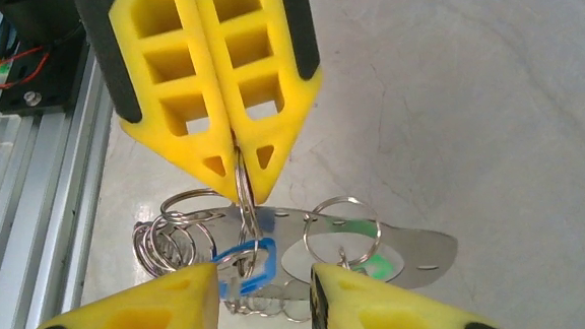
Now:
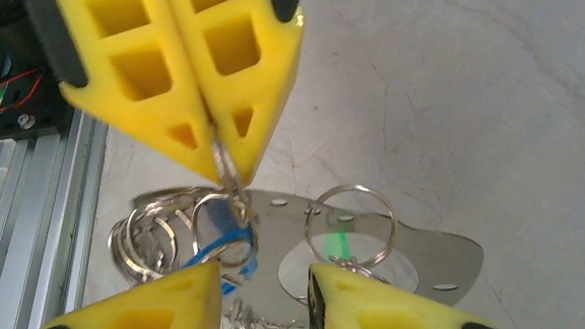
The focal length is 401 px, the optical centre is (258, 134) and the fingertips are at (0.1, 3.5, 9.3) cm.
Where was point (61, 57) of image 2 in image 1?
[120, 97]
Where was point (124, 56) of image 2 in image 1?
[172, 100]
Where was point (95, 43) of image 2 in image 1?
[150, 87]
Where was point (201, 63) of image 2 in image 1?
[235, 109]
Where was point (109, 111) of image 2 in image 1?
[155, 142]
